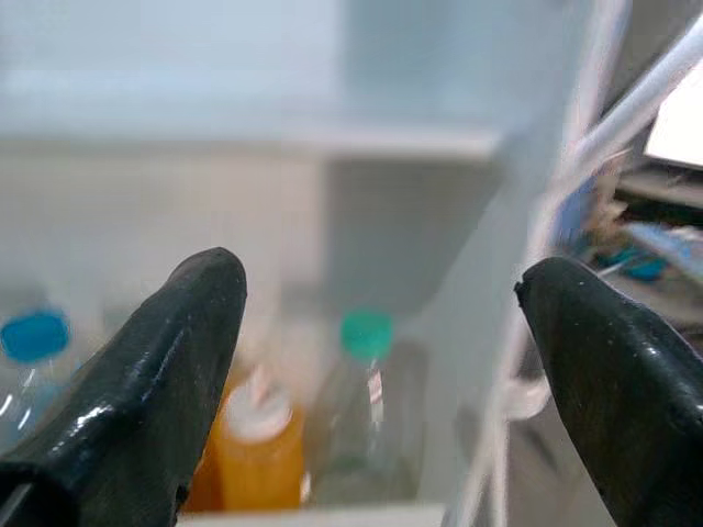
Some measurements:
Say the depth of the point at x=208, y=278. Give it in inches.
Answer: ~3.3in
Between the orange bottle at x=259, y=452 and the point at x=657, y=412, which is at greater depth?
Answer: The orange bottle at x=259, y=452
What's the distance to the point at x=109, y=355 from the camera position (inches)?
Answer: ~2.5in
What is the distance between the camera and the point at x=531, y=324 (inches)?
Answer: ~3.9in
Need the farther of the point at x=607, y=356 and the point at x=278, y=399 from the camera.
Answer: The point at x=278, y=399
